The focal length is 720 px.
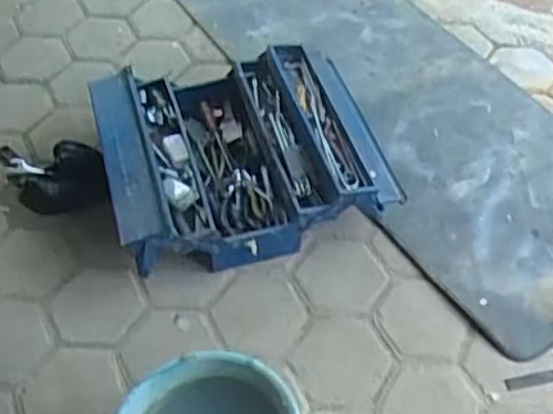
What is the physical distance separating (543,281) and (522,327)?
0.394ft

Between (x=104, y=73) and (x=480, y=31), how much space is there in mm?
1073

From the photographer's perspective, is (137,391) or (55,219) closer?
(137,391)

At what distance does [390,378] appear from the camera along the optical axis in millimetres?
1447

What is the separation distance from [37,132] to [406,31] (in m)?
1.028

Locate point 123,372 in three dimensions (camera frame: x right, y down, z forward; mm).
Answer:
(-299, 323, 1453)

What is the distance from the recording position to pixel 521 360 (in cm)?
145.6

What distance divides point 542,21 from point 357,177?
0.981 metres

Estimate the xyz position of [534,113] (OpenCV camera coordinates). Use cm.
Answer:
(67.3, -24.4, 186.6)

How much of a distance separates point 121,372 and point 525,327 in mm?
818

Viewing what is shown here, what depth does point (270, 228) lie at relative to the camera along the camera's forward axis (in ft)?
5.038

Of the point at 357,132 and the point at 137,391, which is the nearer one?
the point at 137,391

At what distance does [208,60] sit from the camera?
1.993 meters

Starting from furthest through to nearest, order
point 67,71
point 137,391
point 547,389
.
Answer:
point 67,71
point 547,389
point 137,391

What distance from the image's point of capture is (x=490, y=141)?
1.819m

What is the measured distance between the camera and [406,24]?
203.0cm

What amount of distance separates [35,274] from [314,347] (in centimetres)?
61.2

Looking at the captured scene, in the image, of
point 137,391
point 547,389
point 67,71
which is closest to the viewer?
point 137,391

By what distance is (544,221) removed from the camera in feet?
5.483

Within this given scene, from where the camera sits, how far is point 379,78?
1.882 meters

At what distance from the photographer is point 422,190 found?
1.699m

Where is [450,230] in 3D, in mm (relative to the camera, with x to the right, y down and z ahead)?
(399, 52, 1654)
